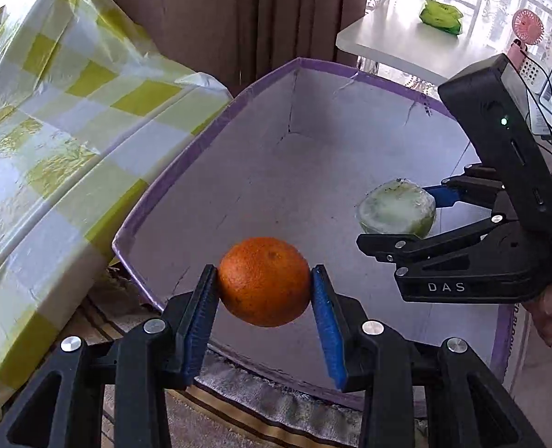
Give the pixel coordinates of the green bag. [442, 15]
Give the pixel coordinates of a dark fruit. not in frame
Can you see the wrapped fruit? yes
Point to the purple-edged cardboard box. [191, 156]
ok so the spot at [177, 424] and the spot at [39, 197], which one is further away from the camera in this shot the spot at [39, 197]
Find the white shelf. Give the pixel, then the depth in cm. [404, 35], 44.3 centimetres
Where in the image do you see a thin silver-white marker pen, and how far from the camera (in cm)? no thin silver-white marker pen visible
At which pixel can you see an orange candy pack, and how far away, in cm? not found
